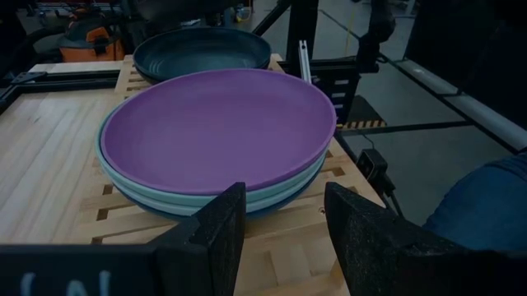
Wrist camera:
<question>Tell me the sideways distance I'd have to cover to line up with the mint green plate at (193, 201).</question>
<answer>left by 5.5 centimetres</answer>
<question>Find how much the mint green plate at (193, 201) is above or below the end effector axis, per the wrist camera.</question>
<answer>down by 3.0 centimetres</answer>
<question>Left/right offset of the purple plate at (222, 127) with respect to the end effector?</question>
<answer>left by 5.4 centimetres</answer>
